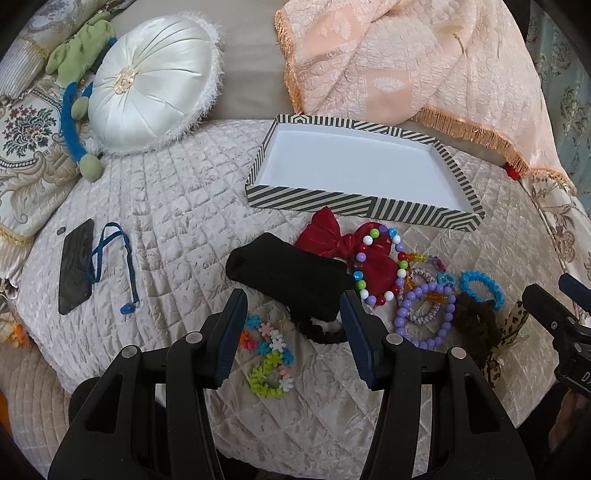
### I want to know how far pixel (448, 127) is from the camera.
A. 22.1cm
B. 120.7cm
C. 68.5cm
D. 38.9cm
D.

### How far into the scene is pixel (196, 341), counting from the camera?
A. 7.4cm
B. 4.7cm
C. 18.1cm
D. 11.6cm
A.

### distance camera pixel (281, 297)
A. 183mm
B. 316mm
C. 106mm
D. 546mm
A.

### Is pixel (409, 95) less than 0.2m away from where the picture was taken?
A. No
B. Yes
A.

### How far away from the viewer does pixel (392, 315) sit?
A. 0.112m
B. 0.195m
B.

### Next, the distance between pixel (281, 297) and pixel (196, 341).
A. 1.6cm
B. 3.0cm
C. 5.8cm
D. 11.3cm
D.

